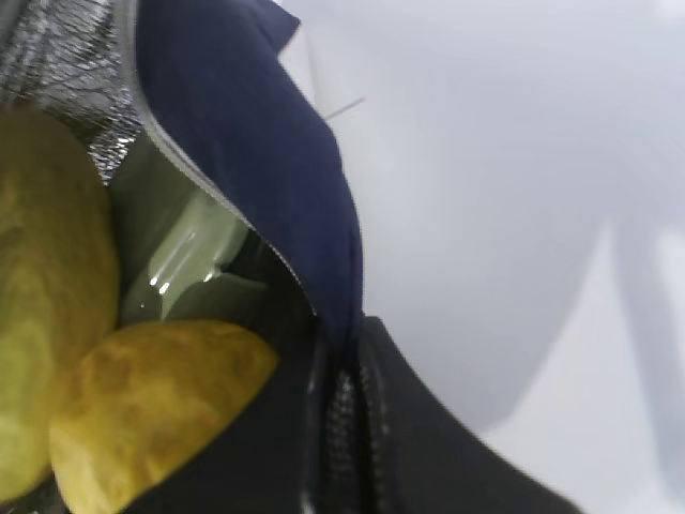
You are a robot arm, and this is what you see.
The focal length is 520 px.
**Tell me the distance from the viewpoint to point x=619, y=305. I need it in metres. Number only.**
0.169

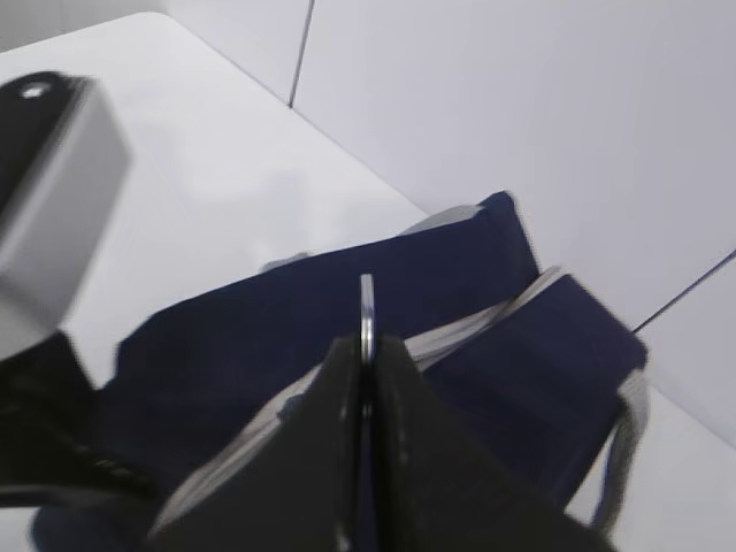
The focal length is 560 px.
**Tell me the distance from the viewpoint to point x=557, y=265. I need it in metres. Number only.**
0.493

